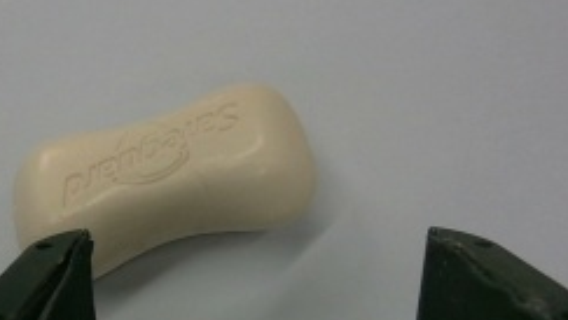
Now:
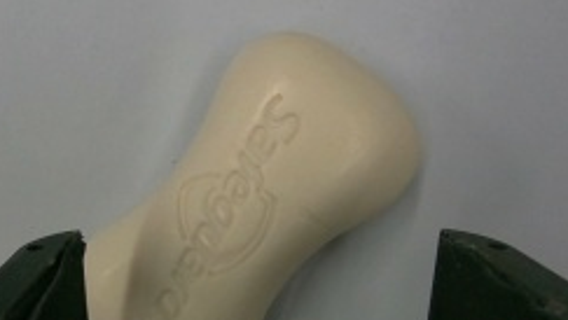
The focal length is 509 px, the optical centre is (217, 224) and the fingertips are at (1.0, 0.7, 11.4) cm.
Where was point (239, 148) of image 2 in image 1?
[190, 119]
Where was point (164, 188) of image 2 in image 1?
[127, 122]
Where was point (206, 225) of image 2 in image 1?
[136, 150]
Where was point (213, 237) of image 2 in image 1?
[135, 159]
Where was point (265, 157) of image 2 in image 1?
[201, 131]
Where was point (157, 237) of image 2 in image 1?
[101, 143]
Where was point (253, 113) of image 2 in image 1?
[211, 112]
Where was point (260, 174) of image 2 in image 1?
[190, 138]
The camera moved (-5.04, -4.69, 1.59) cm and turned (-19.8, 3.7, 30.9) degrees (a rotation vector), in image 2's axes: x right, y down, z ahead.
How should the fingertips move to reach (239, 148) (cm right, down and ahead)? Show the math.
Same point in image 1: (190, 119)
Lens distortion: small
With the camera's turn undone = (190, 119) rotated by (19.8, -3.7, -30.9) degrees = (44, -35)
Parallax in x = 44 − 239 = -195 px
Pixels from centre = 44 − 217 = -173 px
Depth = (focal length × move right − pixels from centre × move ahead) / parallax = (509 × (-5.04) − (-173) × 1.59) / (-195) = (-2565.36 − (-275.07)) / (-195) = -2290.29 / (-195) = 11.7 cm
Right of the camera = (x − centre x) × depth / focal length = (239 − 217) × 11.7 / 509 = 0.5 cm
Down from the camera = (y − centre y) × depth / focal length = (148 − 224) × 11.7 / 509 = -1.7 cm
From the fingertips = (right, down, depth) − fingertips = (0.5, -1.7, 11.7) − (1.0, 0.7, 11.4) = (-0.5, -2.4, 0.3) cm
Between the fingers? no
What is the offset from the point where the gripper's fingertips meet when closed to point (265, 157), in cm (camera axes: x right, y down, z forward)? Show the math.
Same point in image 1: (201, 131)
Lens distortion: small
With the camera's turn undone = (201, 131) rotated by (19.8, -3.7, -30.9) degrees = (62, -28)
Parallax in x = 62 − 265 = -203 px
Pixels from centre = 62 − 217 = -155 px
Depth = (focal length × move right − pixels from centre × move ahead) / parallax = (509 × (-5.04) − (-155) × 1.59) / (-203) = (-2565.36 − (-246.45)) / (-203) = -2318.91 / (-203) = 11.4 cm
Right of the camera = (x − centre x) × depth / focal length = (265 − 217) × 11.4 / 509 = 1.1 cm
Down from the camera = (y − centre y) × depth / focal length = (157 − 224) × 11.4 / 509 = -1.5 cm
From the fingertips = (right, down, depth) − fingertips = (1.1, -1.5, 11.4) − (1.0, 0.7, 11.4) = (0.1, -2.2, 0.0) cm
Between the fingers? no
